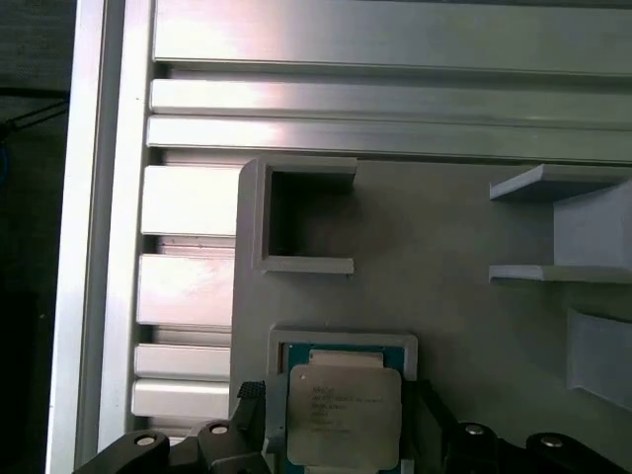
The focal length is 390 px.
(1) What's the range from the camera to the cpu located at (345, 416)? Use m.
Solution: I'd say 0.147 m.
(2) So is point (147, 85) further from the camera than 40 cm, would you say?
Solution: no
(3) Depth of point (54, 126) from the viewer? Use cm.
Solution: It's about 104.8 cm away.
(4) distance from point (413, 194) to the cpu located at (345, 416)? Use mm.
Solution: My estimate is 93 mm.
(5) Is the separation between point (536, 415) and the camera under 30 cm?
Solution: yes
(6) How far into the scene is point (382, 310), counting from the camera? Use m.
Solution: 0.164 m or so.
